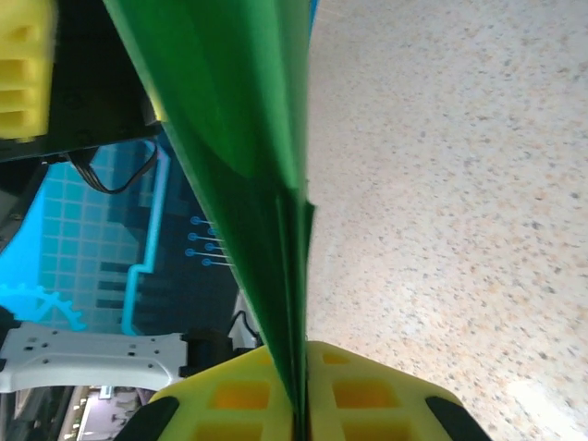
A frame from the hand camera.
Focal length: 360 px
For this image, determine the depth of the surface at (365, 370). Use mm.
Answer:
About 72 millimeters.
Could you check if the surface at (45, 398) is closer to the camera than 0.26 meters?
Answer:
No.
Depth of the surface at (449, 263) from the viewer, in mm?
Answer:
About 273 millimeters.
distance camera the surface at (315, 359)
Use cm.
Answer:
About 7.7 centimeters.
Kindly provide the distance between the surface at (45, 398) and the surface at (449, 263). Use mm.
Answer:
About 681 millimeters.
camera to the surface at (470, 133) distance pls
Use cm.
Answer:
About 27.2 centimeters.
